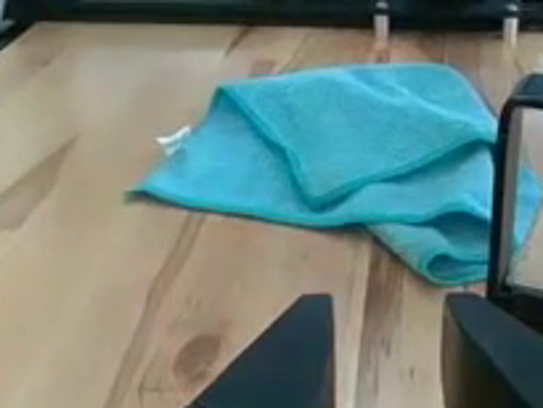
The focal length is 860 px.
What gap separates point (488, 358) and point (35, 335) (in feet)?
1.083

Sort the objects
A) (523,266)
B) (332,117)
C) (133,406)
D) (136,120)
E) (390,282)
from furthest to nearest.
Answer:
1. (136,120)
2. (332,117)
3. (390,282)
4. (133,406)
5. (523,266)

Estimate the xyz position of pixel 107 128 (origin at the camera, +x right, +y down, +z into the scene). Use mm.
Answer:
(-106, -50, 570)

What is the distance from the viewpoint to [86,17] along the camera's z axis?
783 mm

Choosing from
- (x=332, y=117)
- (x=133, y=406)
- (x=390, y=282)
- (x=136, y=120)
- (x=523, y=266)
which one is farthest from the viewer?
(x=136, y=120)

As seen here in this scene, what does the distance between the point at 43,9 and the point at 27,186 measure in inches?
13.21

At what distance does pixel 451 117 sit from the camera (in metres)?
0.485

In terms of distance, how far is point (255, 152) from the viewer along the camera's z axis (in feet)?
1.673

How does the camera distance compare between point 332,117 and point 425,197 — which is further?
point 332,117

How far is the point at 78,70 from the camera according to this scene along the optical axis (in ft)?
2.189

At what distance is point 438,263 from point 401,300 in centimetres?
2.8

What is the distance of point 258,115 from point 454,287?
18.1cm

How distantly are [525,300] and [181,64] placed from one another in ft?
1.837

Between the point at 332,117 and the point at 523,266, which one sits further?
the point at 332,117

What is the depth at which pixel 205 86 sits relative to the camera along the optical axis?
24.90 inches

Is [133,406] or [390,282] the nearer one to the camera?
[133,406]

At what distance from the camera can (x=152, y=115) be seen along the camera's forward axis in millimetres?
590

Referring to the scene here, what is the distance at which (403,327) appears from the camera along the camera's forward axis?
38.1 cm

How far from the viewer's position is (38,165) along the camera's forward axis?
0.526 metres

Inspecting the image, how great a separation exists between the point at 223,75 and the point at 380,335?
328 millimetres

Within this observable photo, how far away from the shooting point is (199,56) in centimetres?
69.1

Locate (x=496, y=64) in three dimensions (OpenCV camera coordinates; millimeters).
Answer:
(174, -107, 653)

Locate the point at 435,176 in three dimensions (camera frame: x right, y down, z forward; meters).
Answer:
(0.089, -0.015, 0.458)
